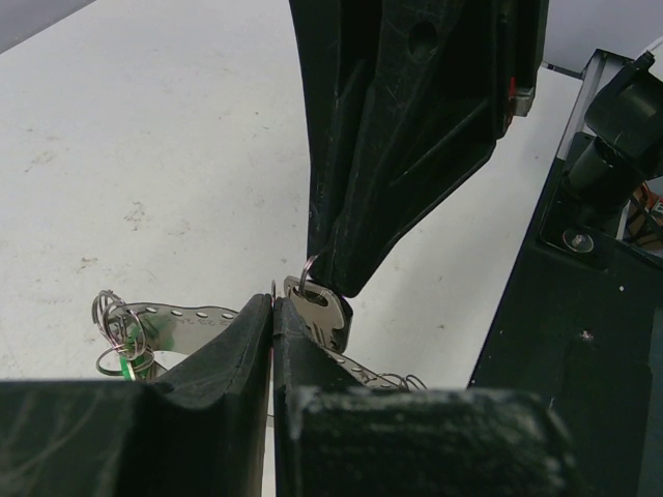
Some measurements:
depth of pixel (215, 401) The camera is 61 millimeters from pixel (215, 401).
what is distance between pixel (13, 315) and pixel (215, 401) Close to 404 millimeters.
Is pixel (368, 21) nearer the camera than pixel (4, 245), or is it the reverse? That's pixel (368, 21).
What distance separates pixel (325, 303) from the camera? I'd estimate 151 millimeters.
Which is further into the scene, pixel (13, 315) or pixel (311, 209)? Pixel (13, 315) is the more distant one.
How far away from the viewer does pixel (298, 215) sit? Looks like 465 millimeters.
